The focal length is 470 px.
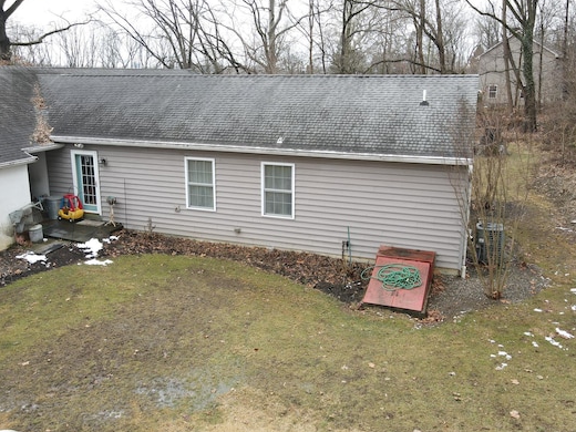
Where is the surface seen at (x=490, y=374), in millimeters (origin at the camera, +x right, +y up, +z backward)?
(2743, -2152, -6552)

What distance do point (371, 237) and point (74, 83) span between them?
36.0 feet

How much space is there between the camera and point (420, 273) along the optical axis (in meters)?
9.30

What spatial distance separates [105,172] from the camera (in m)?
12.8

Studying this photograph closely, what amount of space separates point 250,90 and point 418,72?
21421mm

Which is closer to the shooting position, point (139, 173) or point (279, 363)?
point (279, 363)

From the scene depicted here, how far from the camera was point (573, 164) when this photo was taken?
19235mm

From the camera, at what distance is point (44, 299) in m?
9.05

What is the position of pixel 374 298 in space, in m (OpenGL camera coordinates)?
(1.63, -1.54, -8.96)

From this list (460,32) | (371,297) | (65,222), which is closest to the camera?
(371,297)

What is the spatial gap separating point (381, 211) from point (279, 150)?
105 inches

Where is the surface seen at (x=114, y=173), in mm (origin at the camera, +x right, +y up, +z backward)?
(-4704, 1162, -12709)

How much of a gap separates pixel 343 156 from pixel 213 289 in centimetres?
394

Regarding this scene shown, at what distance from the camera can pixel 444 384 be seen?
6.36m

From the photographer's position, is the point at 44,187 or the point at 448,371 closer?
the point at 448,371

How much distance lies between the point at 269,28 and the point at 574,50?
16450mm

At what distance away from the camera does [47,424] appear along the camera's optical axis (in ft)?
18.5

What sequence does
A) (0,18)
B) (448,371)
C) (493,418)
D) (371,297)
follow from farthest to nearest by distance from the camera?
(0,18) → (371,297) → (448,371) → (493,418)

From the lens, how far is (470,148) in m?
9.00

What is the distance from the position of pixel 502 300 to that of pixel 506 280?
0.80 metres

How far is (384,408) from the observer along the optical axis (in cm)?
591

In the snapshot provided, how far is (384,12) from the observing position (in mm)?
26516

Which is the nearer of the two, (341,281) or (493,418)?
(493,418)
